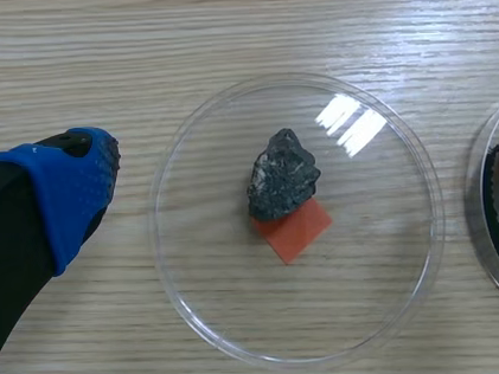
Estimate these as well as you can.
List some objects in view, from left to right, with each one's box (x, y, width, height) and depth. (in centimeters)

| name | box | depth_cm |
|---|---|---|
| clear petri dish | [151, 75, 293, 293] | 15.0 |
| dark gray rock | [248, 129, 73, 92] | 14.0 |
| orange square | [251, 199, 81, 65] | 15.3 |

